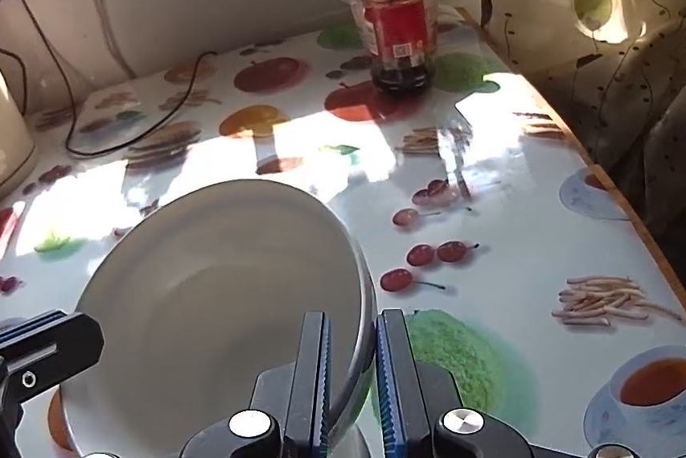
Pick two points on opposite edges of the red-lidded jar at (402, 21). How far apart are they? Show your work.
True size ≈ 6.0 cm
Edge pixels: (364, 27), (426, 18)
Apparent size = √((426 - 364)² + (27 - 18)²) = 63 px
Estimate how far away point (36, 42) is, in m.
0.62
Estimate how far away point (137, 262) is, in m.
0.16
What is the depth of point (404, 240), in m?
0.34
